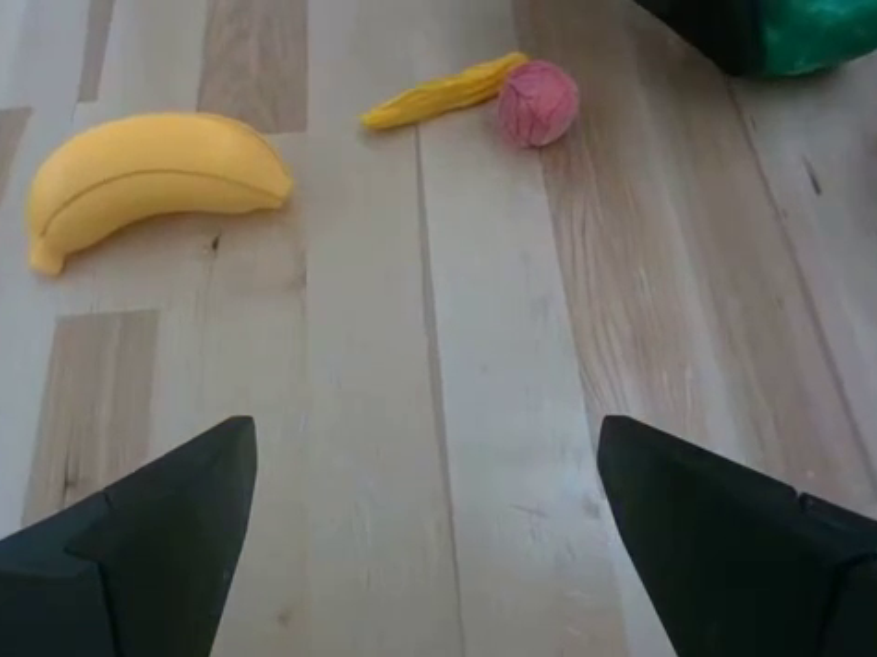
**Question:** I want to know the distance between the gripper fingertips and the yellow banana. (in inches) No need to be exact.
**Answer:** 6 inches.

